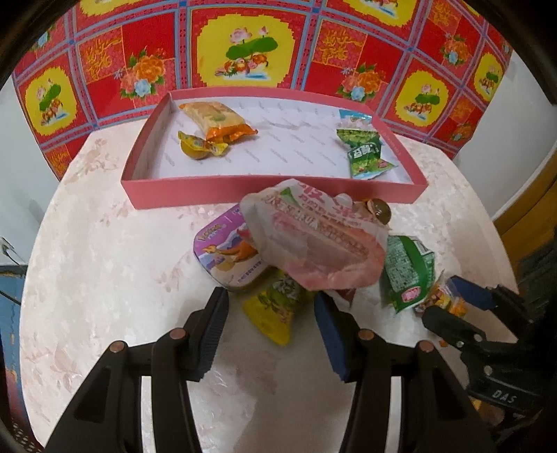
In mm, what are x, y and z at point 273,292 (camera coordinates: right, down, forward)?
(2, 31, 116)

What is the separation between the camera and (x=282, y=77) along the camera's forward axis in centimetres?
21.8

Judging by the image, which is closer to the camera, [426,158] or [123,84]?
[123,84]

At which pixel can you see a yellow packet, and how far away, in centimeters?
(275, 310), 11.2 centimeters

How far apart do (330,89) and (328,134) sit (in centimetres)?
7.9

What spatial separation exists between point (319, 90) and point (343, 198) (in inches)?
7.59

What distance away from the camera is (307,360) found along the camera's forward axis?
112 millimetres

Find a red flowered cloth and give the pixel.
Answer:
(244, 45)

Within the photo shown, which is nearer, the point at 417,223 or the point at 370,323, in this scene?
the point at 370,323

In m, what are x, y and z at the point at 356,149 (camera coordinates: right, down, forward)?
(0.088, -0.089, 0.191)

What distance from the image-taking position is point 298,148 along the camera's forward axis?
0.21 m

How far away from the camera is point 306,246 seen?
86mm

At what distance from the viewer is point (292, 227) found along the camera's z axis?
0.09m

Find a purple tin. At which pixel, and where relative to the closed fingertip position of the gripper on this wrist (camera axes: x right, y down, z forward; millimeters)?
[230,254], offset (-22, -25, -14)

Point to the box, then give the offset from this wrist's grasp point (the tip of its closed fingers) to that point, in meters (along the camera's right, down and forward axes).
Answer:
[232,191], offset (-0.027, -0.068, 0.019)

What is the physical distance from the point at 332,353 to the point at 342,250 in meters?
0.04

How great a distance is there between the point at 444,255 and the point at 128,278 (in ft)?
0.95

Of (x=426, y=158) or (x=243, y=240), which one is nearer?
(x=243, y=240)

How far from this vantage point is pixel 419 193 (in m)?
0.18

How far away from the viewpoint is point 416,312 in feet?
0.44

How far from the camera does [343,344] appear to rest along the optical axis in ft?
0.23

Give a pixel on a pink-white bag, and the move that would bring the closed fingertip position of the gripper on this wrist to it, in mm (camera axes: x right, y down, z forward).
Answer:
[313,240], offset (18, -33, -45)
